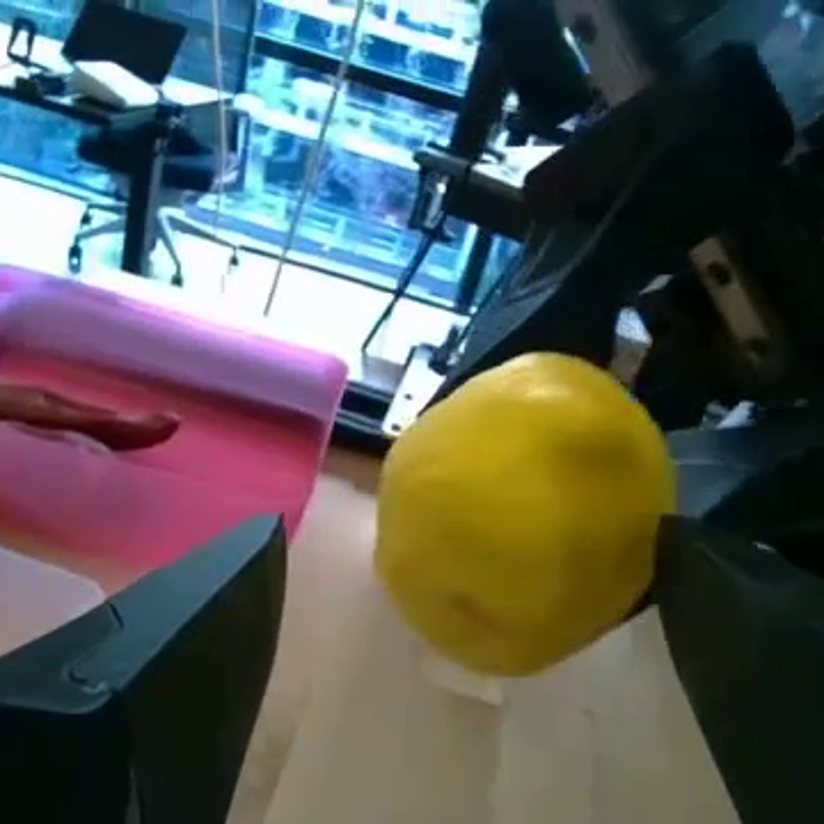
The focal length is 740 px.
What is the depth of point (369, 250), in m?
3.180
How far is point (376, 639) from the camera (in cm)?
38.9
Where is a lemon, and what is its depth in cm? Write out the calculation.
Location: (529, 516)
Opposite edges: (396, 608), (655, 423)
Size in pixels = √((655 - 396)² + (608 - 423)²) = 318 px
Physical size ≈ 5.3 cm
Depth = focal length · physical size / size in pixels = 740 · 5.3 / 318 = 12.3 cm
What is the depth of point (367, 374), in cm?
61.0
